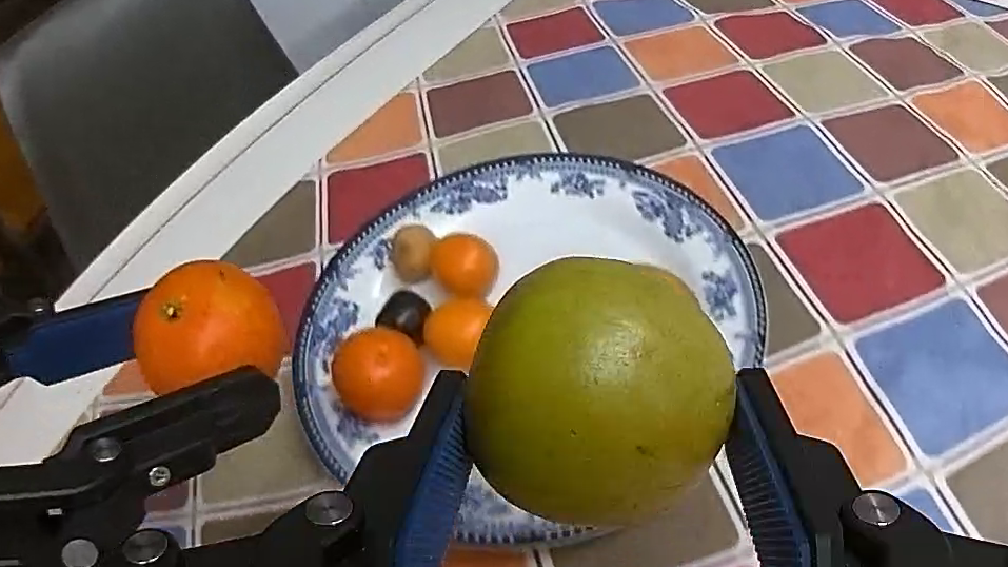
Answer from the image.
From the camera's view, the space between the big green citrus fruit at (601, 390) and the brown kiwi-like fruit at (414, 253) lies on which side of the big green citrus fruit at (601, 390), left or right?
left
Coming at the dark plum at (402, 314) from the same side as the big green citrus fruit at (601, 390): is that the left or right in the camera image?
right
